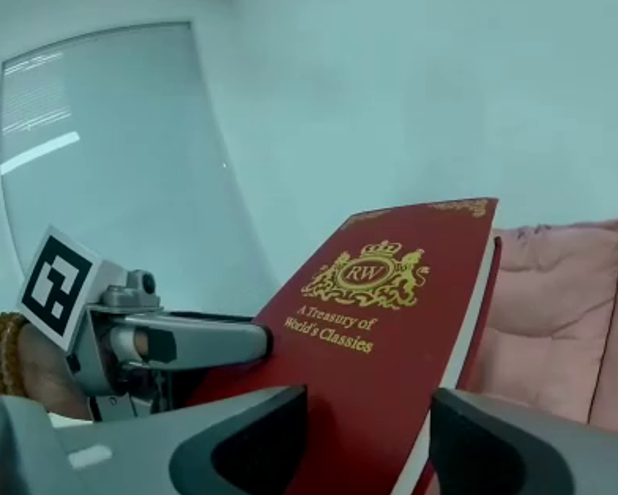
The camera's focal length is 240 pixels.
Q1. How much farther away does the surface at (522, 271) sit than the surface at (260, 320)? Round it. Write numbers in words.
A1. fifteen centimetres

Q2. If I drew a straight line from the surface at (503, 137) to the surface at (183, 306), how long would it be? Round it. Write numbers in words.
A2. one hundred fifty-two centimetres

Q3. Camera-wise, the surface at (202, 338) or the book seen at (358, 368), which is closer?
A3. the book seen at (358, 368)

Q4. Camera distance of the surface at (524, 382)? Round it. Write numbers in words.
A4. thirty-one centimetres

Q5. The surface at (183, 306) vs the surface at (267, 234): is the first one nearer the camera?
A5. yes

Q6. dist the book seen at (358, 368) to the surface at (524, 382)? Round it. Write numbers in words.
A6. fifty-one centimetres

